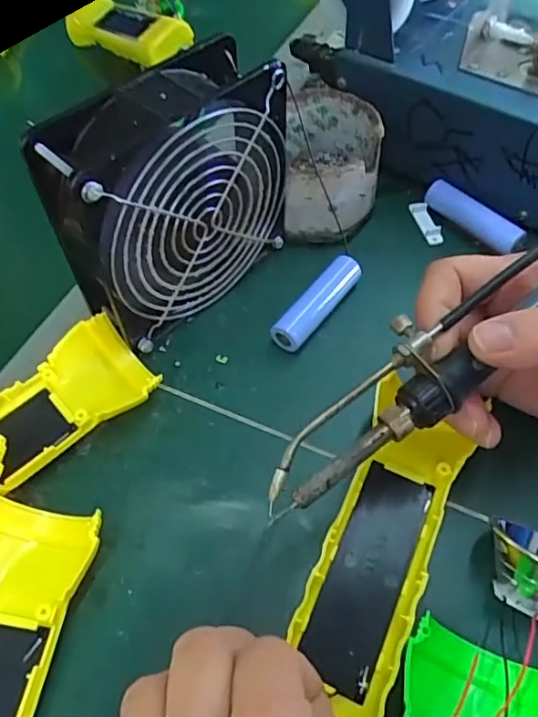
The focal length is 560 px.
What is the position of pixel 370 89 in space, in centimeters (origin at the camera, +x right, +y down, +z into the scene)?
(6.3, -16.6, 34.9)

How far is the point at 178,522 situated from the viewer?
0.260 metres

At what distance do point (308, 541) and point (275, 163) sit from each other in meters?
0.187

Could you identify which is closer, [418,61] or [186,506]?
[186,506]

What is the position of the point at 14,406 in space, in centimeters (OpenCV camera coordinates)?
(-12.4, 2.3, 27.5)

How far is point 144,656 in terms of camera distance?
0.758 ft

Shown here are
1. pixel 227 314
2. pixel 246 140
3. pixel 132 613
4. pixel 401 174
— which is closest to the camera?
pixel 132 613

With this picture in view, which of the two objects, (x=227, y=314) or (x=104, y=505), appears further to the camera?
(x=227, y=314)

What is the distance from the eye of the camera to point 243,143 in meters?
0.264

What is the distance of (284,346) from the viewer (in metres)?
0.306

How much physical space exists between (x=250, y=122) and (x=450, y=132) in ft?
0.476

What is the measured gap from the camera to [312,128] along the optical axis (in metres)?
0.371

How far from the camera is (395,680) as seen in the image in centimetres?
20.5

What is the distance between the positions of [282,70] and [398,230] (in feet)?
0.466

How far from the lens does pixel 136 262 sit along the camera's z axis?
0.259 meters

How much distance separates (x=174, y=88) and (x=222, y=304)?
0.119m

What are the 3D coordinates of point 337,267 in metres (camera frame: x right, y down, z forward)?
(0.039, -0.052, 0.322)

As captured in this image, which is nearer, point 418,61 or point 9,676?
point 9,676

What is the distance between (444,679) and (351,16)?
34.6cm

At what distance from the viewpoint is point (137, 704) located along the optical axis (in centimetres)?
17.3

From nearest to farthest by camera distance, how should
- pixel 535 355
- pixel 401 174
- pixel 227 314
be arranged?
pixel 535 355
pixel 227 314
pixel 401 174

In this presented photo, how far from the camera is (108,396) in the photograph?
0.945ft
